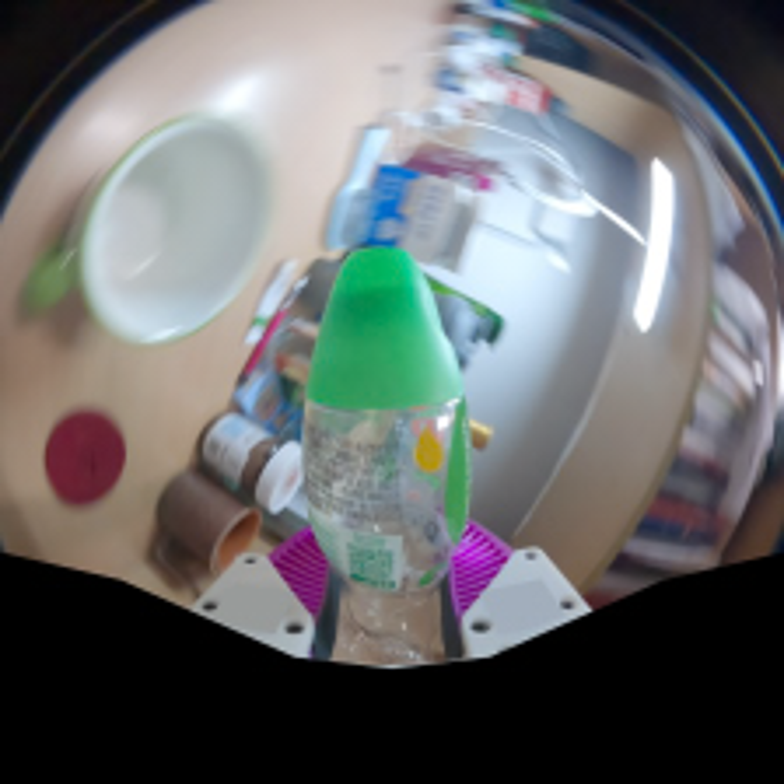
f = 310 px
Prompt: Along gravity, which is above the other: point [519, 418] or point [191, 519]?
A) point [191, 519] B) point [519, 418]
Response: B)

